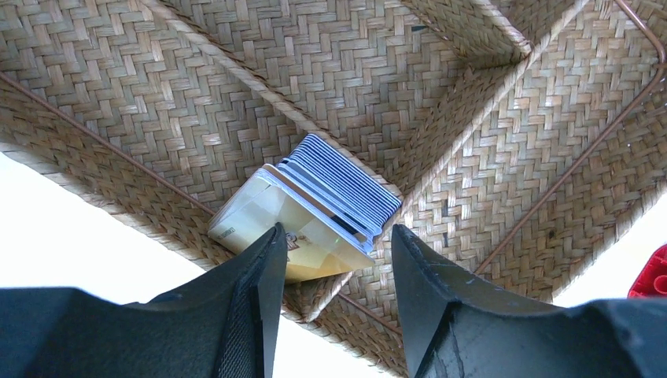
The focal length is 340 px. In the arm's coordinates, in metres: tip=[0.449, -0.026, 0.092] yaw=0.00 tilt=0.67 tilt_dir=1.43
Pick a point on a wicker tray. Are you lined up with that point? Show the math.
Wicker tray: pixel (200, 83)
Spot straight below the gripper: (339, 233)
Offset right in the picture ≈ -0.072 m
Offset up in the picture ≈ 0.068 m
Picture right, in the arm's axes = (cos(yaw), sin(yaw)) = (cos(0.00), sin(0.00)) = (1.000, 0.000)
Picture up, in the arm's axes = (-sin(yaw), cos(yaw)) = (0.000, 1.000)
Move = offset right * picture right + offset up * picture up = -0.072 * (1.000, 0.000) + 0.068 * (0.000, 1.000) = (-0.072, 0.068) m
New position = tip + move = (0.449, -0.026) + (-0.072, 0.068) = (0.377, 0.042) m
Distance to move = sqrt((-0.072)^2 + 0.068^2) = 0.099 m
Lined up (within 0.02 m)? 0.099 >= 0.02, so no
